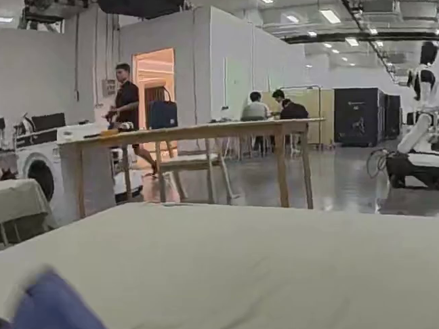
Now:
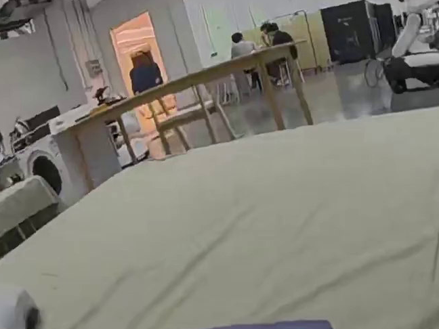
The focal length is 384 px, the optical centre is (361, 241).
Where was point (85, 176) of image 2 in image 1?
[78, 195]
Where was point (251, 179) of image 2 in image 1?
[271, 255]
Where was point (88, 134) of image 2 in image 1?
[92, 153]
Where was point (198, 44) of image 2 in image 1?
[212, 93]
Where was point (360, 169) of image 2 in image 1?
[385, 272]
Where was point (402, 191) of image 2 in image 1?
[430, 304]
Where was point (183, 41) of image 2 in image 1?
[199, 86]
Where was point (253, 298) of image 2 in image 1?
out of view
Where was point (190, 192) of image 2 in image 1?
[205, 253]
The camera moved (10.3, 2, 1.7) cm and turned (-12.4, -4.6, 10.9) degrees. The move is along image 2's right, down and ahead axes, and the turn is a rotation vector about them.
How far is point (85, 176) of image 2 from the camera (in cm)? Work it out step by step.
Match in image 1: (78, 195)
Lens distortion: too large to triangulate
Depth by eye ≈ 233.2 cm
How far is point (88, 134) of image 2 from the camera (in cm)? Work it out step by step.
Match in image 1: (92, 153)
Lens distortion: too large to triangulate
Depth by eye ≈ 236.6 cm
